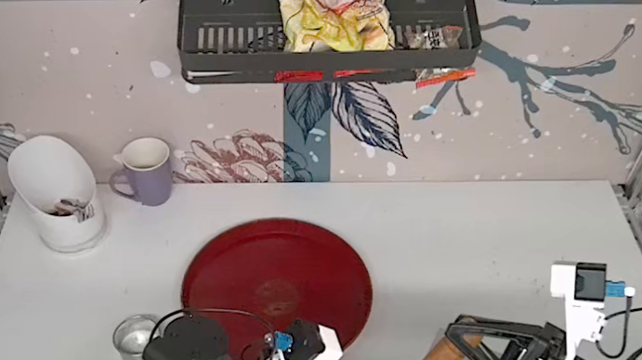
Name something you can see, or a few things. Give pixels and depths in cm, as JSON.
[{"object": "round red tray", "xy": [254, 279], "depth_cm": 111.2}]
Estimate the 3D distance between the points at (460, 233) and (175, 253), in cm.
49.6
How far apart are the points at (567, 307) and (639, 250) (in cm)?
65.8
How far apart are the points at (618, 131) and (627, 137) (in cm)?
2.7
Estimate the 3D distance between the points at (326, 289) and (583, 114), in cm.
55.6
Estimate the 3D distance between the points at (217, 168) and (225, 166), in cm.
1.4
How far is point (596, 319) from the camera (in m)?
0.617
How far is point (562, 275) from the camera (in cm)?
61.6
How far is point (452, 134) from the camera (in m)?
1.212
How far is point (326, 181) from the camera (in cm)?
126.9
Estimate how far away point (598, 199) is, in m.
1.230
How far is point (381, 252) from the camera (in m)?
1.145
